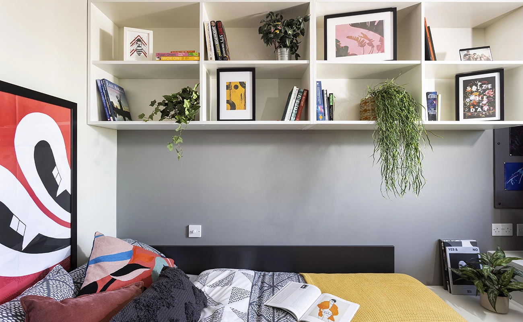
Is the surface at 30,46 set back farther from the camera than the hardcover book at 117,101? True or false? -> false
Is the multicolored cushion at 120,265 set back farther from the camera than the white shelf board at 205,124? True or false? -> false
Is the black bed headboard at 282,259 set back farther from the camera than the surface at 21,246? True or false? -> true
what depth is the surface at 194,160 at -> 208.0 centimeters
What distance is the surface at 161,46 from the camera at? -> 207.5 centimeters
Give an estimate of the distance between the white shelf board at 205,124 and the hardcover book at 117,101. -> 57.6 centimeters
